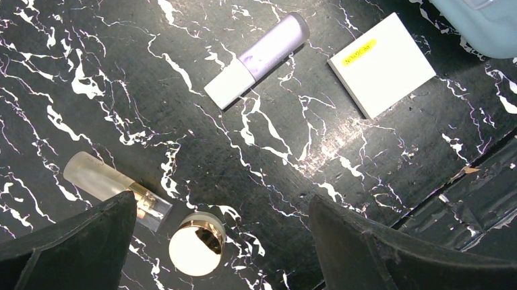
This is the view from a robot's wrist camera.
1. For alignment with the perfume bottle seen at (95, 177), is a left correction of the hand required?
yep
2. For alignment with the frosted lilac tube seen at (287, 35), is a left correction of the hand required?
nope
3. Along the approach axis only, how far from the fingertips to the frosted lilac tube seen at (287, 35)? Use a full sentence.
The fingertips would draw even with the frosted lilac tube seen at (287, 35) after a forward move of 193 millimetres.
4. Distance the end effector must still advance to draw even with the perfume bottle seen at (95, 177)? Use a full sentence.
In the pointing direction, the distance still to close between the jaws and the perfume bottle seen at (95, 177) is 105 millimetres.
